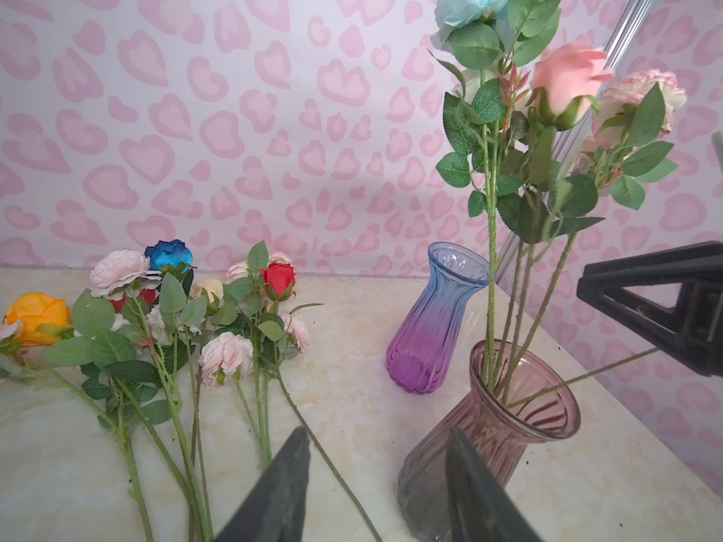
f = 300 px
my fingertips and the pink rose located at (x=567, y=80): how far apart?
Close to 28.9 centimeters.

